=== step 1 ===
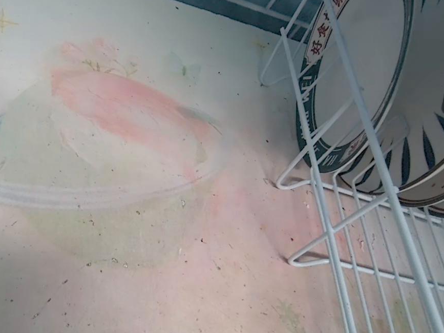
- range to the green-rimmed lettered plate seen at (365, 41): 14.6 inches
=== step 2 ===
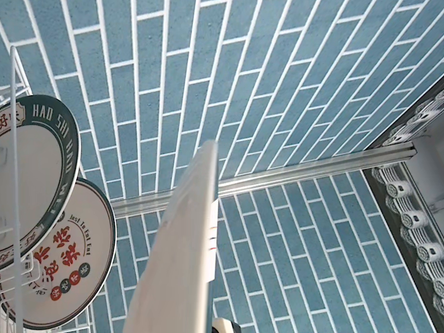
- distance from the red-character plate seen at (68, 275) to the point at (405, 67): 26.8 inches
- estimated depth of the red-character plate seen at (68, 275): 15.8 inches
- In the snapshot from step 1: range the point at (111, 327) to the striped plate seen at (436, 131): 12.4 inches
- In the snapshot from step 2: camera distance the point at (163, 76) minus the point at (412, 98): -12.5 inches
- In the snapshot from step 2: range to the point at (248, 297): 32.6 inches
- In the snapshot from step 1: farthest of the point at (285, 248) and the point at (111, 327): the point at (285, 248)
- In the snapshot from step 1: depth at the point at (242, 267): 12.4 inches
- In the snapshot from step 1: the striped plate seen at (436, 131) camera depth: 14.7 inches
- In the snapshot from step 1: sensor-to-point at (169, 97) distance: 15.2 inches
